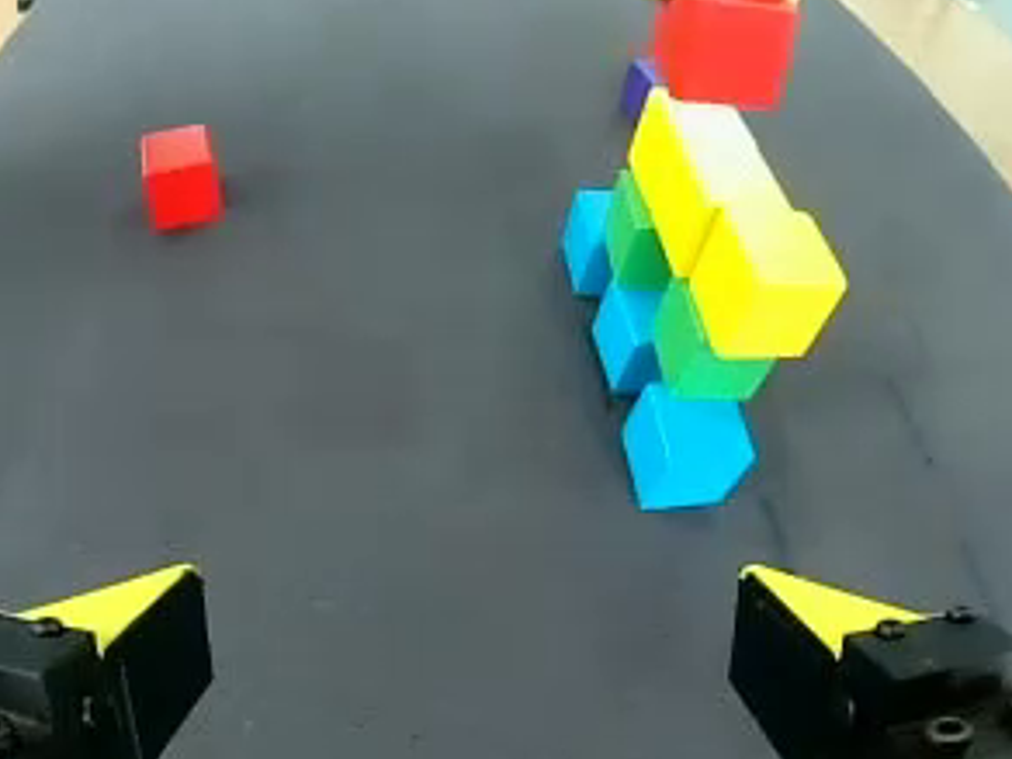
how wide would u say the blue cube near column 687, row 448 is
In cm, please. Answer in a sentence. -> The physical width of the blue cube near column 687, row 448 comes out to 4.0 cm.
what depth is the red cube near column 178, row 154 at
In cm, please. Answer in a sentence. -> The red cube near column 178, row 154 appears at a camera distance of 27.4 cm.
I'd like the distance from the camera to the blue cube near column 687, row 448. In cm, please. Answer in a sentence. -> Along the camera's viewing axis, the blue cube near column 687, row 448 is 21.3 cm out.
